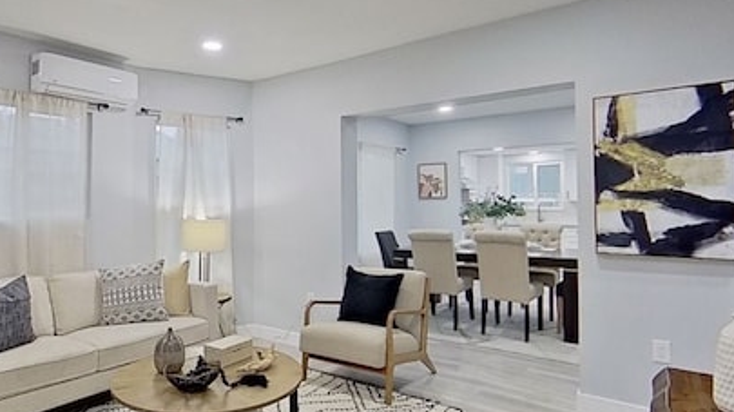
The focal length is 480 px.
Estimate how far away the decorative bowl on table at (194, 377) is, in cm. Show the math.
Endpoints: (175, 388), (218, 365)
Actual size ~ 22.4 cm
Apparent size = sqrt((218 - 175)**2 + (388 - 365)**2) = 49 px
Distance from the camera = focal length * actual size / apparent size = 480 * 22.4 / 49 = 219.4 cm
